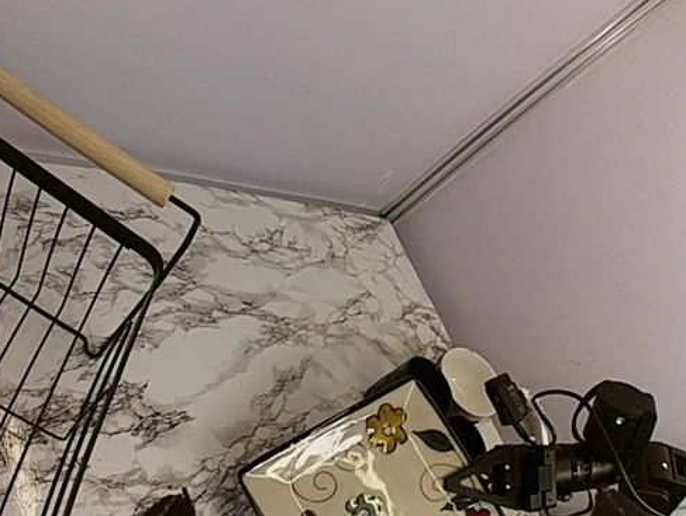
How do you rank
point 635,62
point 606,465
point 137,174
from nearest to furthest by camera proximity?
point 137,174 < point 606,465 < point 635,62

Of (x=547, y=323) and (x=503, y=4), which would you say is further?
(x=547, y=323)

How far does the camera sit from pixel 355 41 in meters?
0.571

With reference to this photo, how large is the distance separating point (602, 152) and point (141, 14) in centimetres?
73.3

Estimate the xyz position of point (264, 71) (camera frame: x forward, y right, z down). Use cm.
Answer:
(55.4, -10.0, -23.0)

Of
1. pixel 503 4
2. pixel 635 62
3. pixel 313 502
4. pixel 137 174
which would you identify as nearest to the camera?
pixel 137 174

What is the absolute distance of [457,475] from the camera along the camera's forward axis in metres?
0.426

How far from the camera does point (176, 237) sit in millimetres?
566

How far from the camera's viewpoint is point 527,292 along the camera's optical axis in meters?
0.818

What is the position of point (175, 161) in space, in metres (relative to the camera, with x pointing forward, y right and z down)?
(0.619, -0.231, -0.132)

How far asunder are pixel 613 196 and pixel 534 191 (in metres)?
0.149

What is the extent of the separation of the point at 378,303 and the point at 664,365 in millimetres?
496

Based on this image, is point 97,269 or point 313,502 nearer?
point 313,502

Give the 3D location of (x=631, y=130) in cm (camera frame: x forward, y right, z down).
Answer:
(69.6, 49.2, -22.7)

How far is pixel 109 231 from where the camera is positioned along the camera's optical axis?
12.69 inches

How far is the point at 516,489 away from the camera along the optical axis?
16.21 inches

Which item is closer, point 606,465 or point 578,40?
point 606,465

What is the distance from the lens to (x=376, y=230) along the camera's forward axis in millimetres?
919

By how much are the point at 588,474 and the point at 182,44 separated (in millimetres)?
632

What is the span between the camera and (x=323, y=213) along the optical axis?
0.824 metres

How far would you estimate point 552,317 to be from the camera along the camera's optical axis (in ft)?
2.568

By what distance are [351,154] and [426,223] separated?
262 mm

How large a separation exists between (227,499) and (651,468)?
43.8 centimetres
